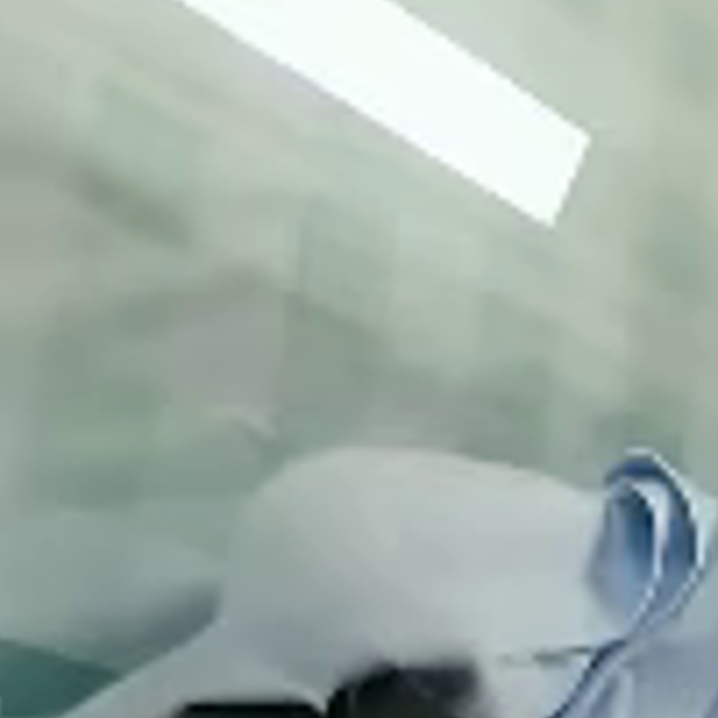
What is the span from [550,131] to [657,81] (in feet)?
0.236

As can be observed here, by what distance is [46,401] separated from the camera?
17.24 inches

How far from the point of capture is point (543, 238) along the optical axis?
59.0 cm

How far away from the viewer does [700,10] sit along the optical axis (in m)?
0.680

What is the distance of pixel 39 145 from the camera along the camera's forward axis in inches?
17.72

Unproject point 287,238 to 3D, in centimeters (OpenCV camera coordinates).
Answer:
(-2.1, -3.6, 50.6)

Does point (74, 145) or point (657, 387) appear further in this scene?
point (657, 387)

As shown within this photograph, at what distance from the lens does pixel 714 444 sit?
0.640m

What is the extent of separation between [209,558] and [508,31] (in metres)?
0.230

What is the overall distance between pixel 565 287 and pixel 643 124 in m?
0.086

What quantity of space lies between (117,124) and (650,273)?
23.8 cm

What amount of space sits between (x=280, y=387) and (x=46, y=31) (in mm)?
119

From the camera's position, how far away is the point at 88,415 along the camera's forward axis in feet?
1.464

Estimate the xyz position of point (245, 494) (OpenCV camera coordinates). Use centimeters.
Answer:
(-3.2, 3.8, 47.9)

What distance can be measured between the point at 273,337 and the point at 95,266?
0.063 m

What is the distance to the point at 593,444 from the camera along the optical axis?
0.590 metres

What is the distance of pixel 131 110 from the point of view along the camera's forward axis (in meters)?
0.474

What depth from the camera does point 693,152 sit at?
2.167 feet

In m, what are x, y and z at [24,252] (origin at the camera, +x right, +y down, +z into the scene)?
(-0.086, -0.027, 0.441)
